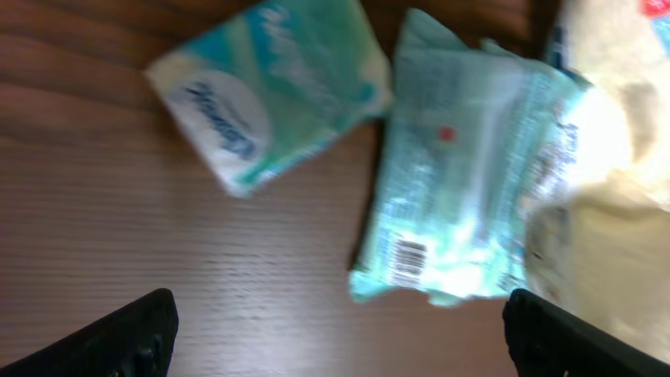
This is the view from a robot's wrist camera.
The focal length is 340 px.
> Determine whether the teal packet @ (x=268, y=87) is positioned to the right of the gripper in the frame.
No.
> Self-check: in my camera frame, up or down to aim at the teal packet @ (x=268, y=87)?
It has to go up to point at the teal packet @ (x=268, y=87).
